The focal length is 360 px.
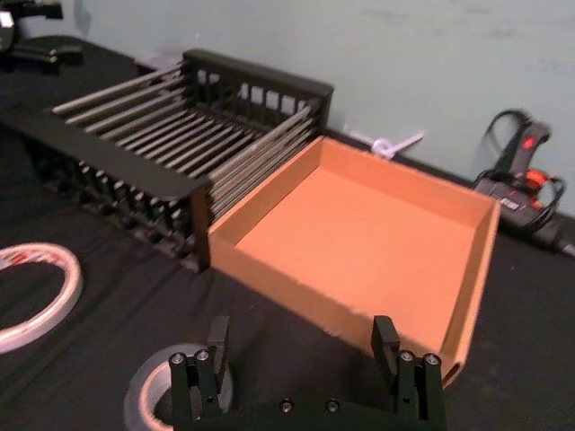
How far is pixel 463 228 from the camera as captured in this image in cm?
36.5

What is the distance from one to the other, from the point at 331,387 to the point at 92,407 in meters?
0.148

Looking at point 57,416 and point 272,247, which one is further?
point 272,247

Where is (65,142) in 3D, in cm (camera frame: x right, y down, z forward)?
(-17.7, -6.2, 27.6)

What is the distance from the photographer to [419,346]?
222mm

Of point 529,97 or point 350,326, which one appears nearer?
point 350,326

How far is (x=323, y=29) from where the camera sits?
17.80 inches

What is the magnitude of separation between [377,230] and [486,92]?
0.197 metres

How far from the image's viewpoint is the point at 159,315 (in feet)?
0.865

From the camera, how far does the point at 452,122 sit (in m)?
0.417

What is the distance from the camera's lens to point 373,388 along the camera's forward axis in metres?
0.234

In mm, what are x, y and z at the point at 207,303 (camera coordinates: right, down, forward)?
(-64, 65, 275)

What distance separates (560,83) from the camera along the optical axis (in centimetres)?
34.0

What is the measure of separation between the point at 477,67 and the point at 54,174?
455 mm

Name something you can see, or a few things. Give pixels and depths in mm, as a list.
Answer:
- white tape [67, 297]: 259 mm
- brown box [360, 233]: 347 mm
- silver tape [148, 391]: 208 mm

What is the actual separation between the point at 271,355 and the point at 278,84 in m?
0.304

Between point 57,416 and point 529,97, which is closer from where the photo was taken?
point 57,416

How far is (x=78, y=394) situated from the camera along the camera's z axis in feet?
0.715
